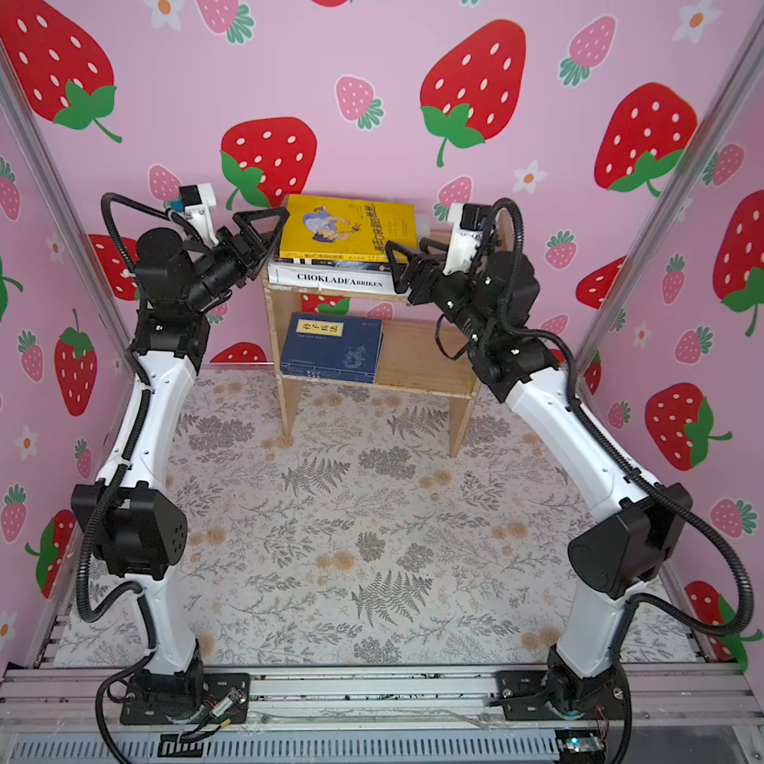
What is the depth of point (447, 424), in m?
1.126
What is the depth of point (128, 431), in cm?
53.1
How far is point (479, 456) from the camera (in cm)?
106.7
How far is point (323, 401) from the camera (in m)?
1.175
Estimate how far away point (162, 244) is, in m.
0.565
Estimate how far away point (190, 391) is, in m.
1.195
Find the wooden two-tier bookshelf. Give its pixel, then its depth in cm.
(420, 363), 95.0 cm
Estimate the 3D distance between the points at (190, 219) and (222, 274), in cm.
9.7
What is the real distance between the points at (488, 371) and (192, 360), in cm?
37.8
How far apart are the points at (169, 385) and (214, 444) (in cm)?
53.9
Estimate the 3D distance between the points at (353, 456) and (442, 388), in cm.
27.6
